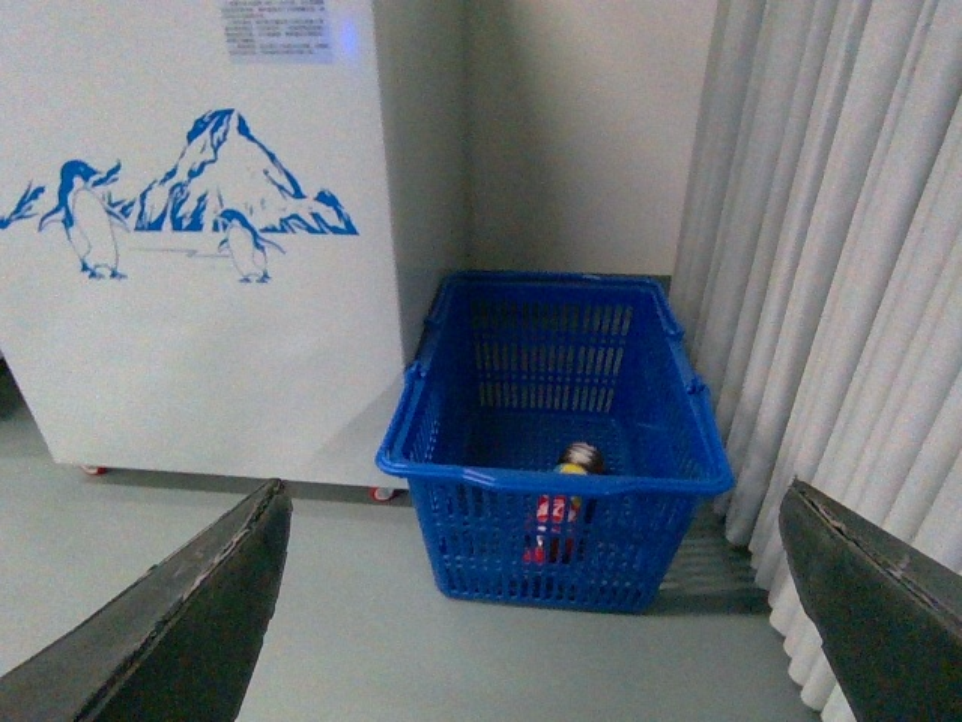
What would you say the width of the blue basket is, in inches? Roughly is fine. Leave out the unit.
=> 13
Quick one: depth of the blue basket, in inches? Roughly is fine. Leave out the unit.
=> 38
Let me know the length of the blue basket. [inches] Roughly is fine. Leave out the unit.
=> 18
